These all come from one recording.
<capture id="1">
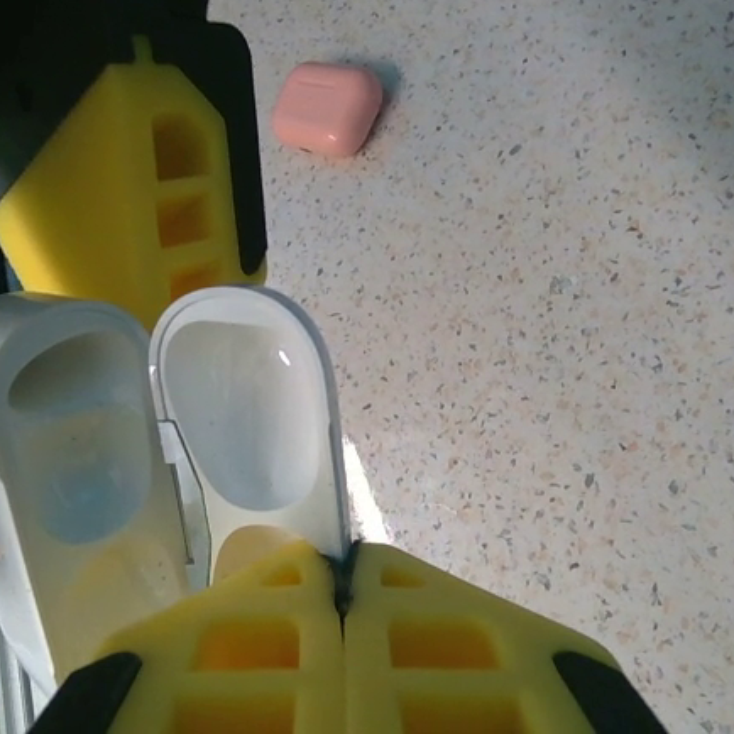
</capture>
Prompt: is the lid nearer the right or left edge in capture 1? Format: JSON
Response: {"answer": "left"}

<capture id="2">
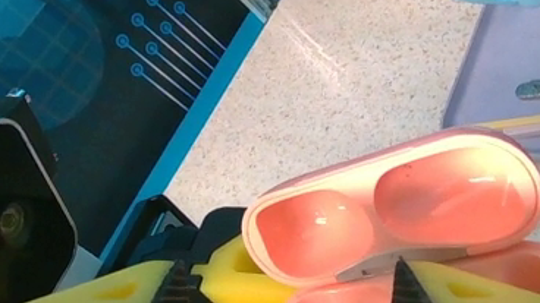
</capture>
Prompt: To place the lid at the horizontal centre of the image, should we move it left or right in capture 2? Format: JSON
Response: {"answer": "left"}

